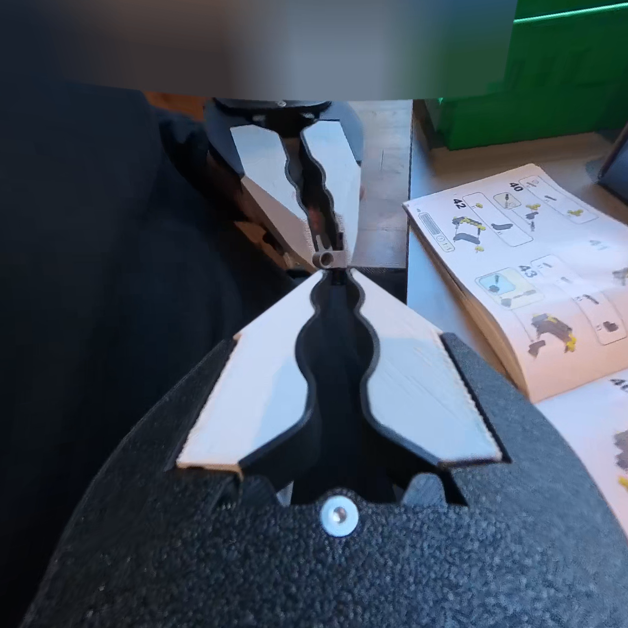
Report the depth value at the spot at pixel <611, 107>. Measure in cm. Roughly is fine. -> About 26 centimeters from the camera.
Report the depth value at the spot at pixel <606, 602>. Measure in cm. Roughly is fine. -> About 4 centimeters from the camera.
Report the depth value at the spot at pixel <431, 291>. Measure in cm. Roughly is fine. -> About 23 centimeters from the camera.
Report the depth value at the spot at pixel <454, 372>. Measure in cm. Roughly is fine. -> About 8 centimeters from the camera.
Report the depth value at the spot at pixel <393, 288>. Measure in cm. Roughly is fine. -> About 26 centimeters from the camera.
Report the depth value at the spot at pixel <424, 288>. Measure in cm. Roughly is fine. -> About 24 centimeters from the camera.
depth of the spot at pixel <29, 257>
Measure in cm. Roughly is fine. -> Looks like 13 centimeters.
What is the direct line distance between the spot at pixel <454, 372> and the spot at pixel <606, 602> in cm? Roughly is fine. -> Estimated: 5 centimeters.
